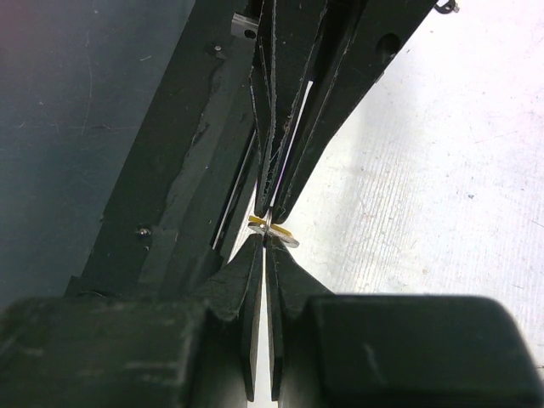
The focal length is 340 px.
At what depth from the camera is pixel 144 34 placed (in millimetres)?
440

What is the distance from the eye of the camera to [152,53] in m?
0.430

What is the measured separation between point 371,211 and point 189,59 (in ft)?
0.951

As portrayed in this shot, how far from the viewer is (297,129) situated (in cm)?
12.9

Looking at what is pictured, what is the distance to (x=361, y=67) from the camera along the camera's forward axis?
0.380ft

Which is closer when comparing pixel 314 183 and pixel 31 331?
pixel 31 331

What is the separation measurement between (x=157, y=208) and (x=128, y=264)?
68 mm

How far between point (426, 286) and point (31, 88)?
21.03 inches

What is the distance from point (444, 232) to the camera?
33.9 centimetres

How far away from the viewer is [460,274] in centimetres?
32.8

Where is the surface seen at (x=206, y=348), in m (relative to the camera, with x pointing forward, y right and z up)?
(0.045, -0.008, -0.019)

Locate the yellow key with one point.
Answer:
(285, 234)

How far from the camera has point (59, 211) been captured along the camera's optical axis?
0.389 meters

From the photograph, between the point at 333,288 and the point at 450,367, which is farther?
the point at 333,288

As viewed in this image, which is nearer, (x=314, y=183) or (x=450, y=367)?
(x=450, y=367)

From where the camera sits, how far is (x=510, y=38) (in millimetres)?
386

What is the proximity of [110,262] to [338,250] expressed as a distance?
247 millimetres

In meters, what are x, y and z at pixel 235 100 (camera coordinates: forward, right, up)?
(0.401, -0.042, 0.122)
